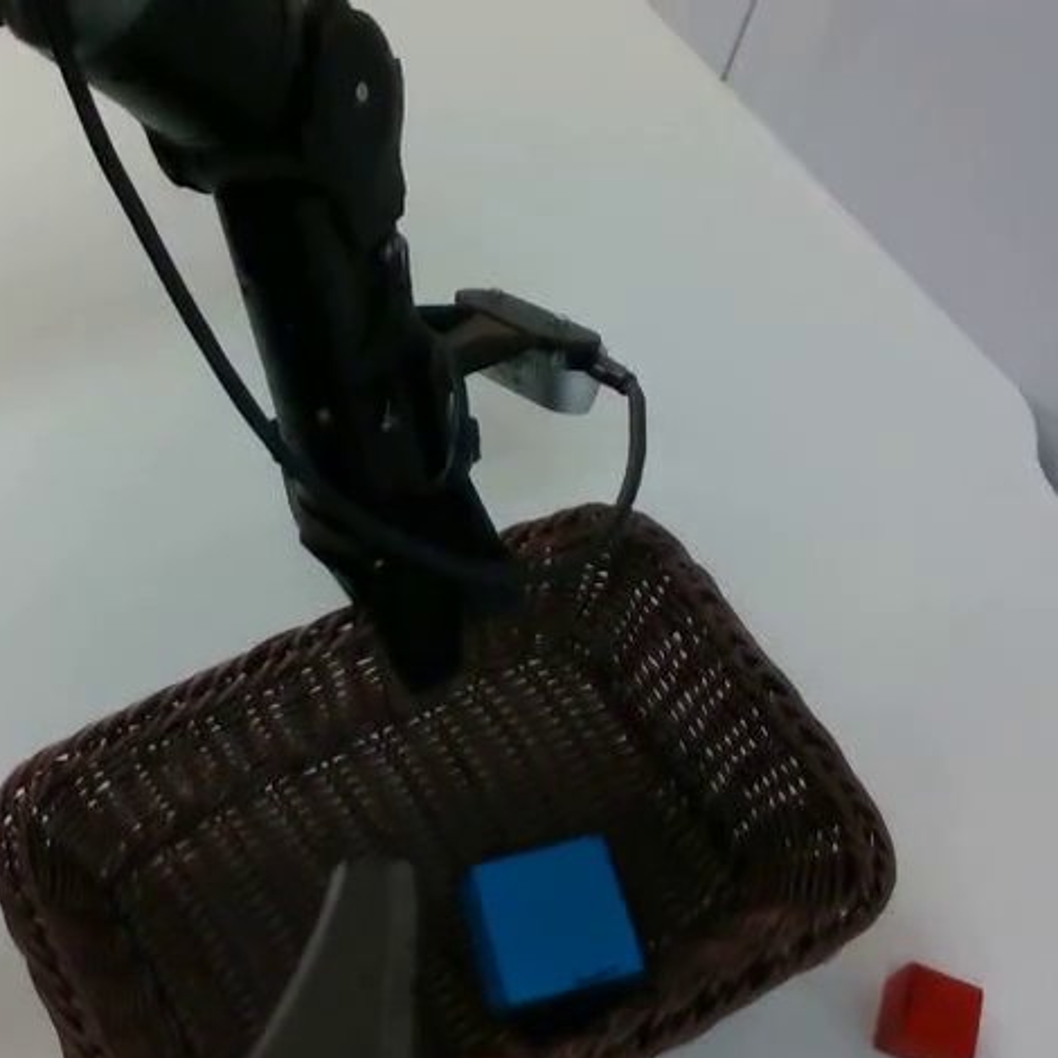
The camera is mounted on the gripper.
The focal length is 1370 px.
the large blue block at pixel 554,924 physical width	6 cm.
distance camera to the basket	50 cm.
